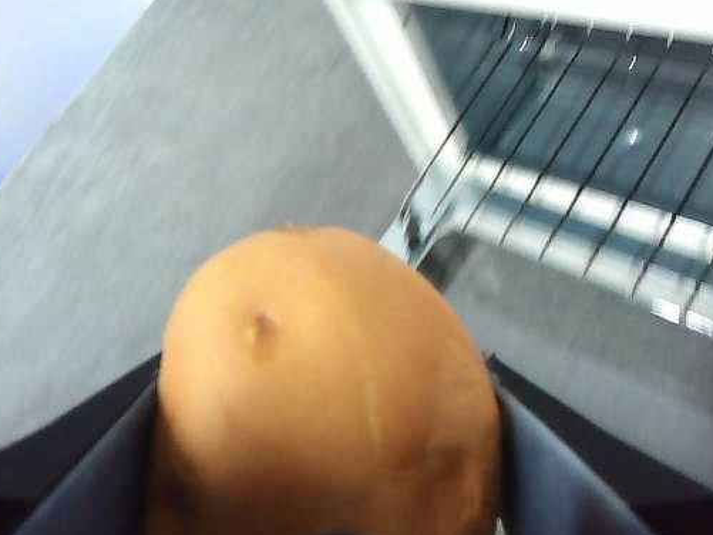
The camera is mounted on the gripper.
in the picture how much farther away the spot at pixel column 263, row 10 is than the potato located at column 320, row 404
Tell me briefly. The spot at pixel column 263, row 10 is 0.608 m farther back.
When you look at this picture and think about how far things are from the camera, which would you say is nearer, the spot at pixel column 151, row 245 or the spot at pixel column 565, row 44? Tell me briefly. The closer one is the spot at pixel column 565, row 44.
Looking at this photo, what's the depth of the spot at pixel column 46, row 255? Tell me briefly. I'd estimate 0.647 m.
